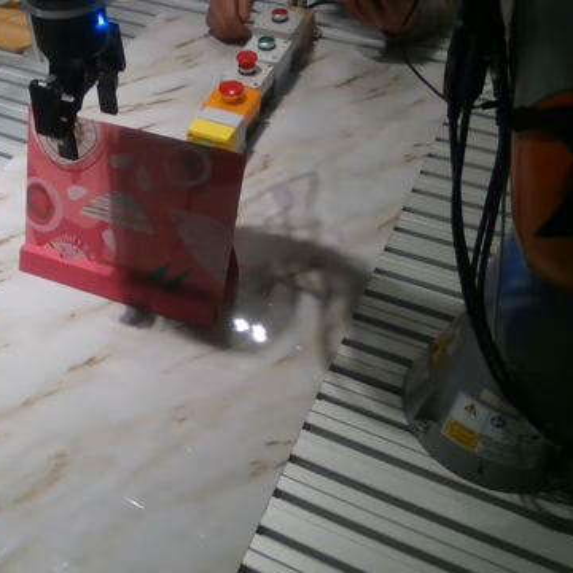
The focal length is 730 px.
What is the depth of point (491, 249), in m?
0.71
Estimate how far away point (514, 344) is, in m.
0.67
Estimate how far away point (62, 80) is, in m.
0.75
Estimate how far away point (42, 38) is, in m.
0.73
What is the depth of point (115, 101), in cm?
85.1
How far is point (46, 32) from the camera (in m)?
0.72
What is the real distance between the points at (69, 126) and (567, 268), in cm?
49.4
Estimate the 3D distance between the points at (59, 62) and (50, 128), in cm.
6.7
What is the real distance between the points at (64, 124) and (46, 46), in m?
0.08
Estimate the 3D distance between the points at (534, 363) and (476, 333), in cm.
5.8
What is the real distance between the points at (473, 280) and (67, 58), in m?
0.46
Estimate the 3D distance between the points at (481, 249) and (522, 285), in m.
0.06
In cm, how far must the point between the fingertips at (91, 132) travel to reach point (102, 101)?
4.6
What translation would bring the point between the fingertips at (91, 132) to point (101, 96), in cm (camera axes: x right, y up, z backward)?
0.9, 4.6, -1.3
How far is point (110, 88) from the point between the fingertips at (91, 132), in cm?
5.5
